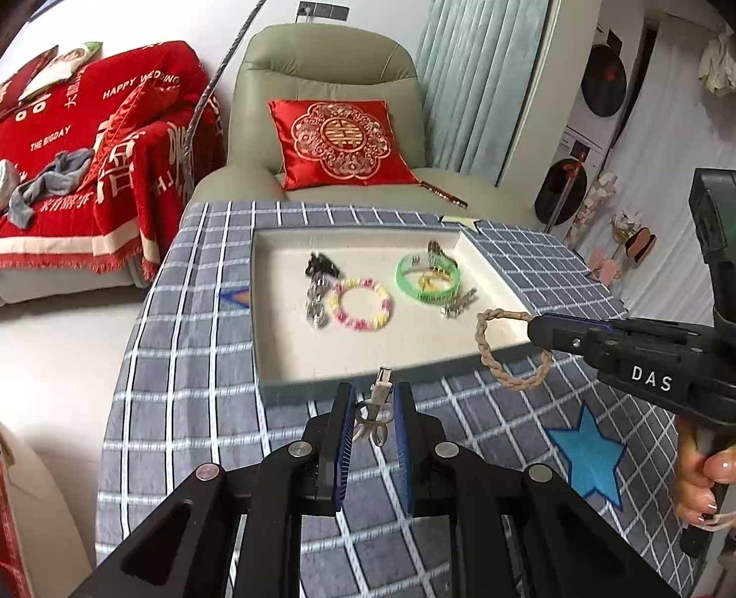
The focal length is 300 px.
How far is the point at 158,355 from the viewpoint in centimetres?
21.9

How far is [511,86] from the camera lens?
0.815m

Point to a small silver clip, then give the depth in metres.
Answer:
[377,402], 0.132 metres

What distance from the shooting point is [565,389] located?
273mm

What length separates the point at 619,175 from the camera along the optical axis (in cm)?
144.3

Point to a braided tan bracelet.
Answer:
(489, 355)

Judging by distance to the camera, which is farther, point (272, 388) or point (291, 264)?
point (291, 264)

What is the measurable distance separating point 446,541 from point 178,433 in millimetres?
207

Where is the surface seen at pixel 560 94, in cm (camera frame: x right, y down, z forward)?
(76.6, -84.6, 83.5)

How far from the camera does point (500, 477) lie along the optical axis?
0.064 m

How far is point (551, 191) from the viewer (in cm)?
143.3

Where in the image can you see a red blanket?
(76, 139)

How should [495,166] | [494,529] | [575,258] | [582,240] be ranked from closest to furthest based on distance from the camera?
[494,529], [575,258], [495,166], [582,240]

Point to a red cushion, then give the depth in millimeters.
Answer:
[339, 141], 818 millimeters

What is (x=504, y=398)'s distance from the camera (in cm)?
25.4

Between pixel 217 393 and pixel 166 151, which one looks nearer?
pixel 217 393

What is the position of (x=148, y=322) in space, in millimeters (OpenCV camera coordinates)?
(-214, 20, 238)

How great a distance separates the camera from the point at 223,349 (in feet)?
0.798

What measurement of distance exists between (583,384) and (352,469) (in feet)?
0.931

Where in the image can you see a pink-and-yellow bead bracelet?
(361, 304)

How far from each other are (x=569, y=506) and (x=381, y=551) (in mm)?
157

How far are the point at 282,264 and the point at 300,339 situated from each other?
11.3cm

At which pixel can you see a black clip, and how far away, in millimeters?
[322,264], 327 millimeters
